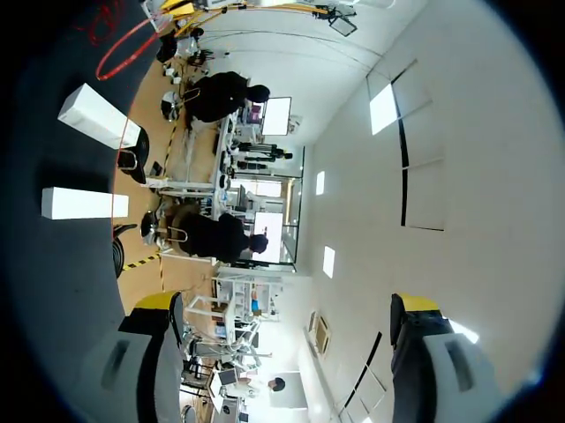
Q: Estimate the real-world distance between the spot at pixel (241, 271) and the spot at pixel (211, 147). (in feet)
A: 10.5 ft.
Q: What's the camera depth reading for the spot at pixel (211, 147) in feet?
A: 11.2 ft.
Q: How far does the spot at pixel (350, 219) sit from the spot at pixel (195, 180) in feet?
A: 8.9 ft.
